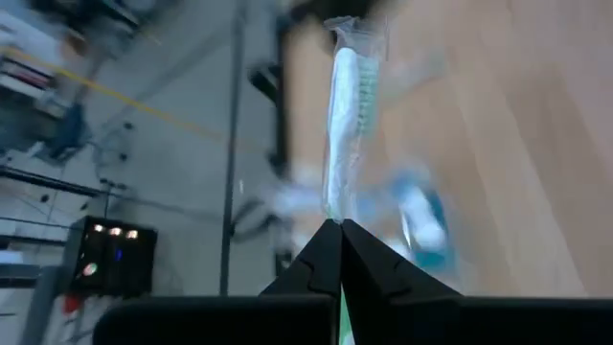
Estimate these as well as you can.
1. Does the surface at (292, 204) fall at a range of less than 0.2 m from the camera?
(A) No
(B) Yes
(A)
2. So how far is the surface at (292, 204) from the surface at (68, 159)?
(A) 6.5 m
(B) 3.2 m
(B)
3. Give me the depth of the surface at (29, 40).
(A) 3.9 m
(B) 8.1 m
(C) 1.9 m
(D) 16.7 m
(A)
4. Please tell me whether the surface at (68, 159) or the surface at (493, 202) is farther from the camera.
(A) the surface at (68, 159)
(B) the surface at (493, 202)
(A)
5. How much distance lies between the surface at (29, 40) and the surface at (157, 90), point to point?
(A) 4.1 m
(B) 2.4 m
(C) 12.1 m
(D) 7.0 m
(B)
6. From this vantage point, how far off is the surface at (170, 33)?
(A) 2.3 m
(B) 3.3 m
(B)
